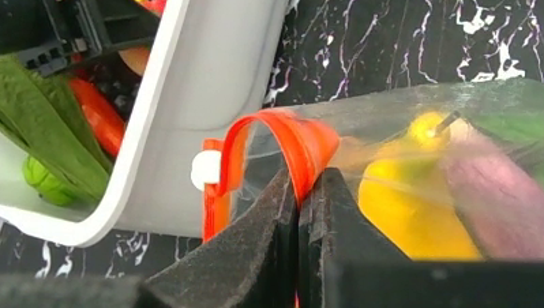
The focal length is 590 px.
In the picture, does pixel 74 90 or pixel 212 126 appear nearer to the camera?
pixel 212 126

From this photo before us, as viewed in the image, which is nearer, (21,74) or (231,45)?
(231,45)

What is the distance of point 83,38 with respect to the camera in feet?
1.47

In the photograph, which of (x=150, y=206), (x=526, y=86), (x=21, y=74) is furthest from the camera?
(x=21, y=74)

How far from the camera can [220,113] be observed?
48.2 centimetres

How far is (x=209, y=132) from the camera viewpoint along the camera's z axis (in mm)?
474

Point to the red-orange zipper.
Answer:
(282, 143)

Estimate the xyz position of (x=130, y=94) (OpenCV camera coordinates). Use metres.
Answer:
(-0.146, -0.063, 0.631)

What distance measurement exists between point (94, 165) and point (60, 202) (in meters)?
0.07

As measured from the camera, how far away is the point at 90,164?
579mm

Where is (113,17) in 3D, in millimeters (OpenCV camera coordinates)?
(-122, -107, 469)

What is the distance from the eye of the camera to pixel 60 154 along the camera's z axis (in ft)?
1.87

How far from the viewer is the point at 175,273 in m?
0.09

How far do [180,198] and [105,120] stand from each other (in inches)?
6.88

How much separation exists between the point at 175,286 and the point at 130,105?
56.4 cm

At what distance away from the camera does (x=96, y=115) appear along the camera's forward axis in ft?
1.94

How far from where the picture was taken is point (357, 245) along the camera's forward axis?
0.09 meters

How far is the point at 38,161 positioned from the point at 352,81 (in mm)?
324
